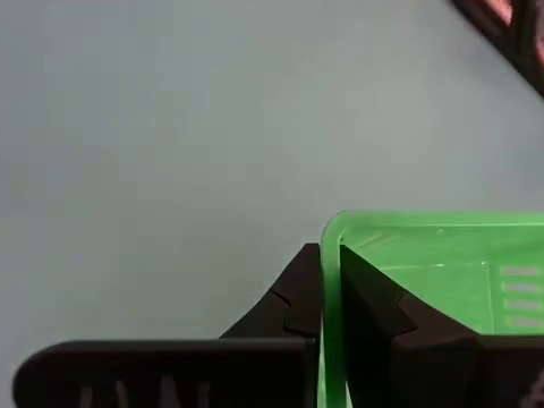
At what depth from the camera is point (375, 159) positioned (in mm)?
270

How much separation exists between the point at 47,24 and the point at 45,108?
0.183 feet

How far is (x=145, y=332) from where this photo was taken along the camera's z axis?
156mm

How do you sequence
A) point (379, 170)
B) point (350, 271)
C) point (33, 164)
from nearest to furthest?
point (350, 271) → point (33, 164) → point (379, 170)

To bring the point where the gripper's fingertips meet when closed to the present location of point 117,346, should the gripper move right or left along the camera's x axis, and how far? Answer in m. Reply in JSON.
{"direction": "left", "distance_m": 0.033}

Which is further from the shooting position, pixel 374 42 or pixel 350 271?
pixel 374 42

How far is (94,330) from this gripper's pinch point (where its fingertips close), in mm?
102

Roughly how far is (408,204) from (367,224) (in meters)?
0.178

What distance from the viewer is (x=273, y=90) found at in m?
0.257

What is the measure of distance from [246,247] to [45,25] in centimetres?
15.9

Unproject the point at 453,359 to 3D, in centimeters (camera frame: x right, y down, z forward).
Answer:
(2.1, 1.8, 4.2)

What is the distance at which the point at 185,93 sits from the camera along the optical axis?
0.223 meters

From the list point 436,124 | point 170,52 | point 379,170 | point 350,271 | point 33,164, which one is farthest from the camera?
point 436,124

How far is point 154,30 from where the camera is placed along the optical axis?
0.236m

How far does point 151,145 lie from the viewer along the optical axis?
0.198m

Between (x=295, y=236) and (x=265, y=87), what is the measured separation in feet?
0.359

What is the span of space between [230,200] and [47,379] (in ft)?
0.549

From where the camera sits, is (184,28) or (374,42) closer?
(184,28)

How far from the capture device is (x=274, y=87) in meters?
0.259

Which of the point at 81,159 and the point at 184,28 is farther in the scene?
the point at 184,28

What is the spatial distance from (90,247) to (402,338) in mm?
144

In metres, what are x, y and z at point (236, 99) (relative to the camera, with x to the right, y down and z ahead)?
(-0.022, -0.067, 0.238)

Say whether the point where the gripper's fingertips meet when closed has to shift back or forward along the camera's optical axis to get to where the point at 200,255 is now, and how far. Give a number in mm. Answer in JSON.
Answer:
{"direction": "forward", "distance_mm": 73}

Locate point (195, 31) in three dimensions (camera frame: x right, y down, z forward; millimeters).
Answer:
(-51, -115, 251)

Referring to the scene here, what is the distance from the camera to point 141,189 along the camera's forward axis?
0.605ft

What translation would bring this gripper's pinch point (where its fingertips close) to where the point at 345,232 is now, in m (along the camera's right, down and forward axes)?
(0.001, -0.010, -0.009)

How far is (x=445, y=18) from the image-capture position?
0.386m
